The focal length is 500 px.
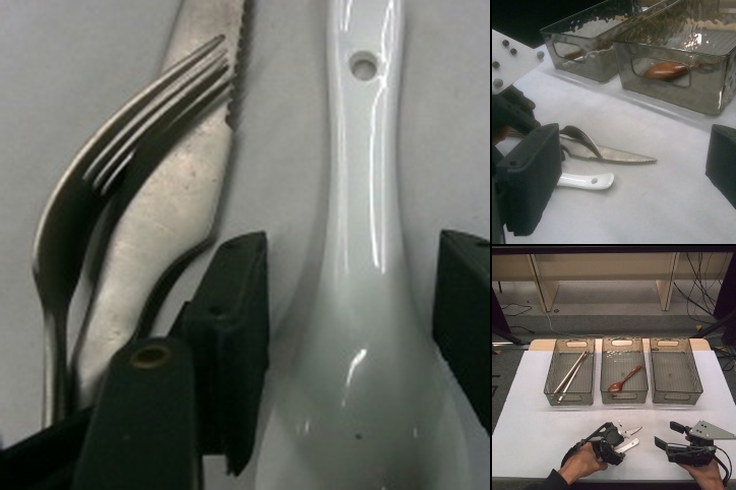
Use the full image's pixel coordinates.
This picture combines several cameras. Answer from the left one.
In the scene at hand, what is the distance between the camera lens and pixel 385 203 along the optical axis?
0.349 feet

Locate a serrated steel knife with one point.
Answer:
(171, 192)

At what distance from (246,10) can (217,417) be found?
93mm

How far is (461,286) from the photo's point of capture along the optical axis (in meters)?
0.080

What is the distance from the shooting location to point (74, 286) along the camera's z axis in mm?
111

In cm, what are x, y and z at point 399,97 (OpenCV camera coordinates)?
(3.6, -3.5, 11.3)

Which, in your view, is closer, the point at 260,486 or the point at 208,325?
the point at 208,325

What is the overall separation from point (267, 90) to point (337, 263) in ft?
0.144

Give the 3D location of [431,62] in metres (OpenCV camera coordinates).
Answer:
(0.044, -0.043, 0.113)

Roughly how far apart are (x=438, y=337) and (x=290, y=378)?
0.029 m

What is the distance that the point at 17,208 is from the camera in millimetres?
121

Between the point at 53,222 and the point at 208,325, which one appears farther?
the point at 53,222

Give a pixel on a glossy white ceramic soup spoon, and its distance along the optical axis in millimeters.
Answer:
(366, 307), 97 millimeters

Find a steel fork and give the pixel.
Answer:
(113, 178)

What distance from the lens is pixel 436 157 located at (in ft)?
0.364

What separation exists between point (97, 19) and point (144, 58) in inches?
0.59

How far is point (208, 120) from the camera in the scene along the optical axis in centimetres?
11.3

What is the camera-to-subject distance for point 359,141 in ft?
0.352

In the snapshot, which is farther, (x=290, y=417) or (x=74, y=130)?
(x=74, y=130)

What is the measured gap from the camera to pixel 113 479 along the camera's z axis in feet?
0.164
